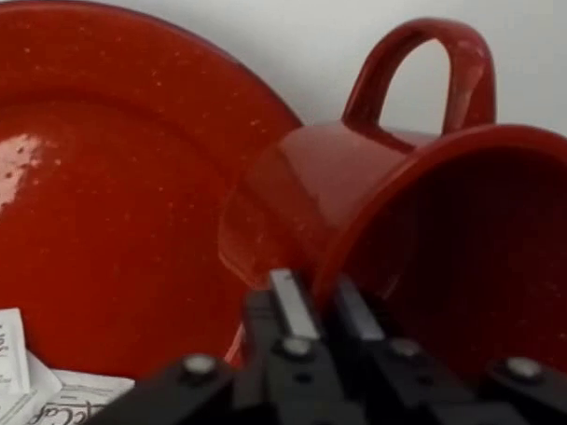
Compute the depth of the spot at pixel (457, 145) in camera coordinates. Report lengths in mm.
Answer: 165 millimeters
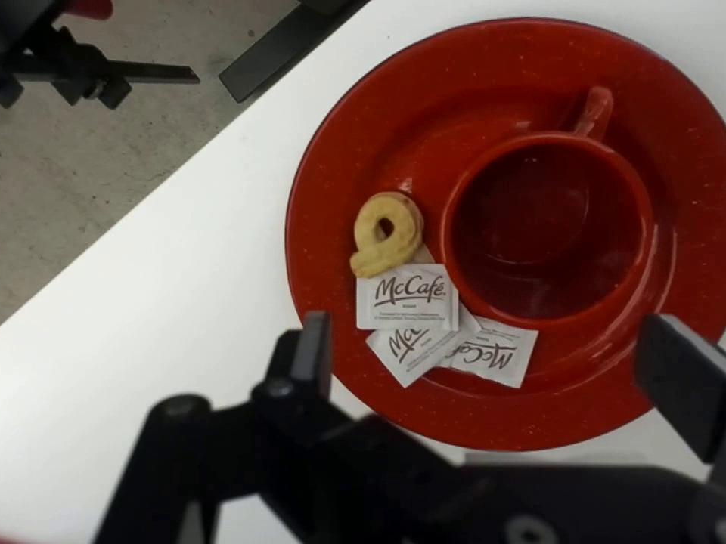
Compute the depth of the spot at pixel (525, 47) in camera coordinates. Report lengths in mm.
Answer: 289 millimeters
